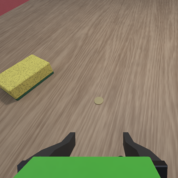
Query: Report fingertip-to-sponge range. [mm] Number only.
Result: 276
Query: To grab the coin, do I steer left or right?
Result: left
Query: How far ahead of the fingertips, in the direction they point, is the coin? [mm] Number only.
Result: 173
